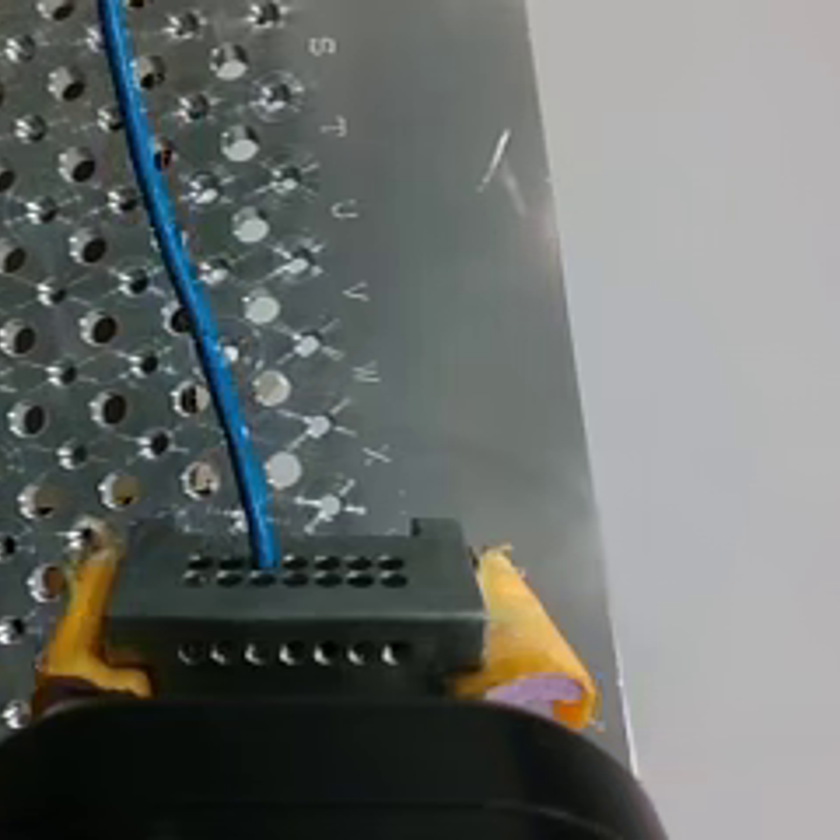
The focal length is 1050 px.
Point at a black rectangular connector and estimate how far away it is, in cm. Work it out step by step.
Pixel: (358, 621)
Edge pixels: (110, 607), (481, 607)
Size in pixels = 481 - 110 = 371 px
Real size ≈ 4.2 cm
Distance from the camera = focal length × real size / size in pixels = 1050 × 4.2 / 371 = 11.9 cm
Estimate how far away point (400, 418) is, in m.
0.254
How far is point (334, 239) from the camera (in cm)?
25.6
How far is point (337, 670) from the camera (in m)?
0.119
